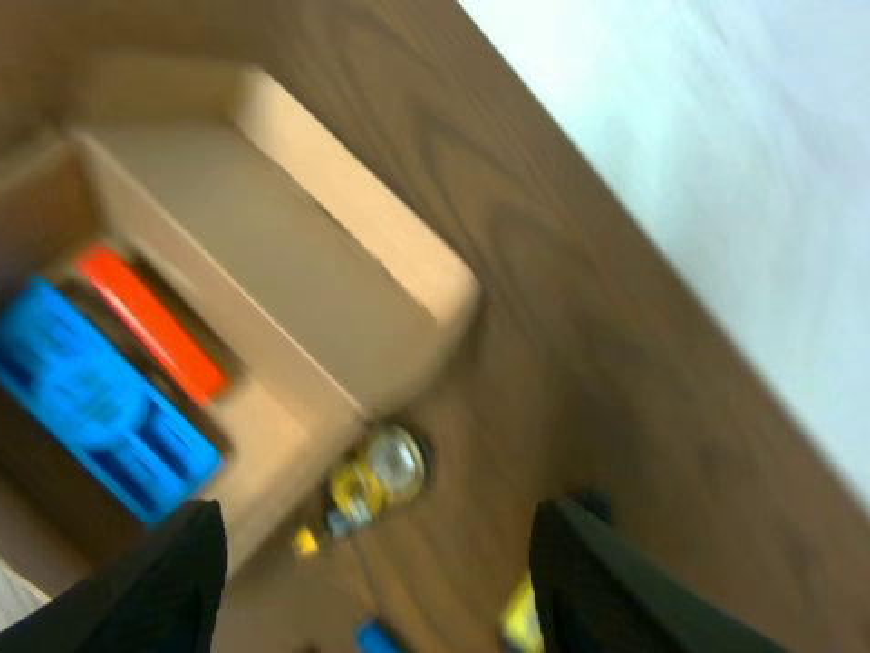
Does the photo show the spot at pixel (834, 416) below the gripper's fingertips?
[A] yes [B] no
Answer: [B]
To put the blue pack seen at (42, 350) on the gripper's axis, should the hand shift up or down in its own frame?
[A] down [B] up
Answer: [A]
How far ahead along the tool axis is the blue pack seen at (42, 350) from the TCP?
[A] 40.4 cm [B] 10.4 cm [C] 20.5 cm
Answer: [C]
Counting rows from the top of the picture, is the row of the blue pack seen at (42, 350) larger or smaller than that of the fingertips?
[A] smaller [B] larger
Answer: [A]
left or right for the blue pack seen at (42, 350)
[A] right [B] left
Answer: [B]
